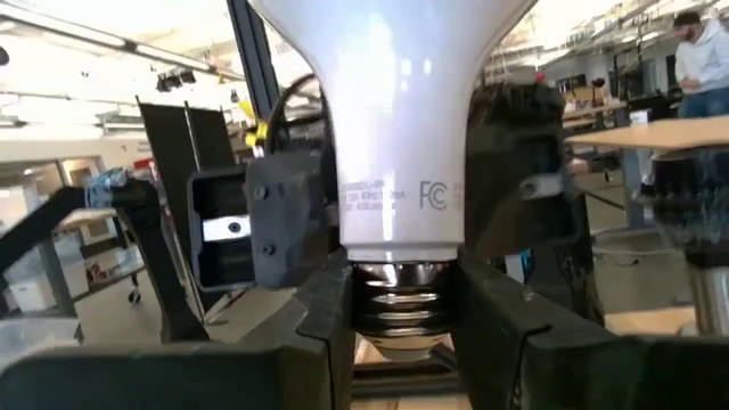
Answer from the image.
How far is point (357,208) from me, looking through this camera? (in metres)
0.093 metres

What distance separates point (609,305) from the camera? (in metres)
1.966 metres

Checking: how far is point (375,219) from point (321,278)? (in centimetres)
1.9 centimetres

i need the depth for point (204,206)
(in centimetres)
17.3 centimetres

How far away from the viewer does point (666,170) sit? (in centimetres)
18.6 centimetres

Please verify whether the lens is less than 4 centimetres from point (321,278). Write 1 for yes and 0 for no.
0

